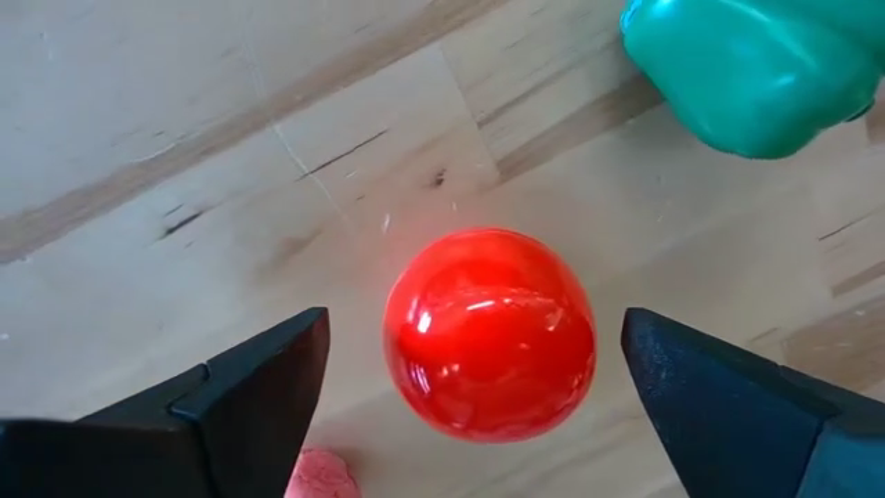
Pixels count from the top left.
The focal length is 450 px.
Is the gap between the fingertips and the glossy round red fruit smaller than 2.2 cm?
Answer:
yes
